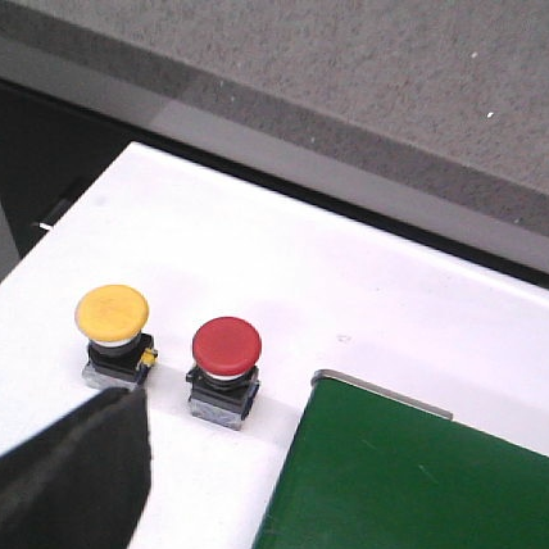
Input: Sweeping a vertical line from the image's left edge toward its right, would it reach the red button seen at (226, 346) before the yellow button seen at (113, 313)?
Output: no
Input: If the gripper were directly over the red button seen at (226, 346) but should be over the yellow button seen at (113, 313), which way should it shift to correct the error, left or right?
Output: left
